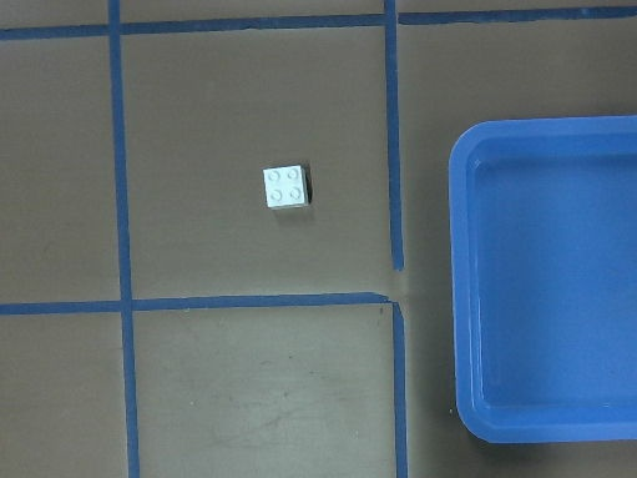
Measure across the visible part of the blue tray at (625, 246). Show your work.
Physical span ≈ 26.0 cm
Edges: (622, 117), (633, 437)
Span in the image = sqrt((633 - 622)^2 + (437 - 117)^2) = 320 px
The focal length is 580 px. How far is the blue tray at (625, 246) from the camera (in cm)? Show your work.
Distance = focal length * physical span / span in the image = 580 * 26.0 / 320 = 47.1 cm
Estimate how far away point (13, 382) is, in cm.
51.5
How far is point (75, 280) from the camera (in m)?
0.51
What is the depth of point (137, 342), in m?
0.51
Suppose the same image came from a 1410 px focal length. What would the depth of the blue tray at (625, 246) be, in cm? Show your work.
Distance = focal length * physical span / span in the image = 1410 * 26.0 / 320 = 114.6 cm
